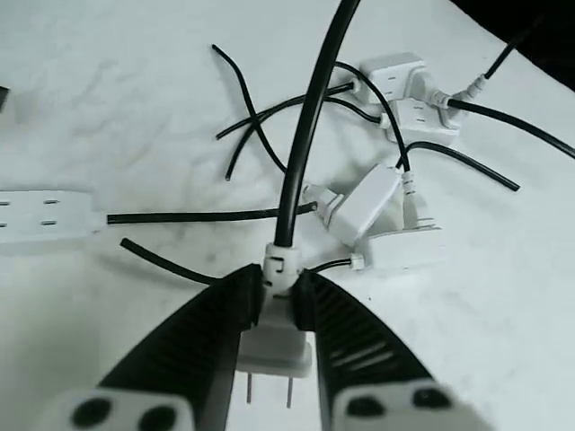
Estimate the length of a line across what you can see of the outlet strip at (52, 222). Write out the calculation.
Real span: about 2.8 cm
Edges: (52, 190), (52, 240)
Span in pixels = 240 - 190 = 50 px
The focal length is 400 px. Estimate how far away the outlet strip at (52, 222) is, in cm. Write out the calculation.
Distance = focal length * real span / span in pixels = 400 * 2.8 / 50 = 22.4 cm
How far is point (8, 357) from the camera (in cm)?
18.9
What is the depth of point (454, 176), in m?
0.298
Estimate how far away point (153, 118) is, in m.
0.262
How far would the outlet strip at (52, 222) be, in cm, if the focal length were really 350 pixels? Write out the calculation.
Distance = focal length * real span / span in pixels = 350 * 2.8 / 50 = 19.6 cm
